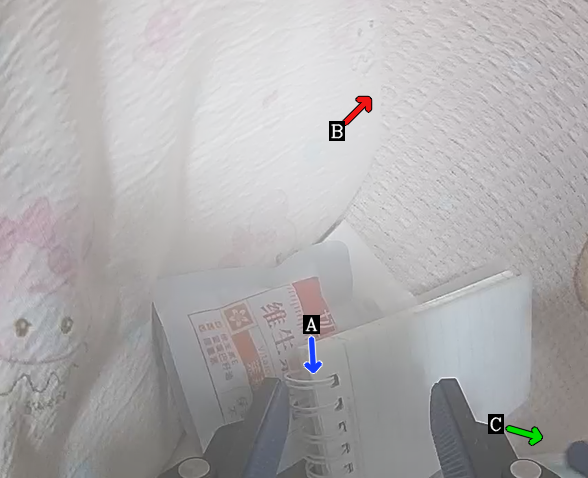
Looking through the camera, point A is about 11.2 cm away.
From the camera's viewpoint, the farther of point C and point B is point C.
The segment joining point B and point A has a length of 10.2 cm.
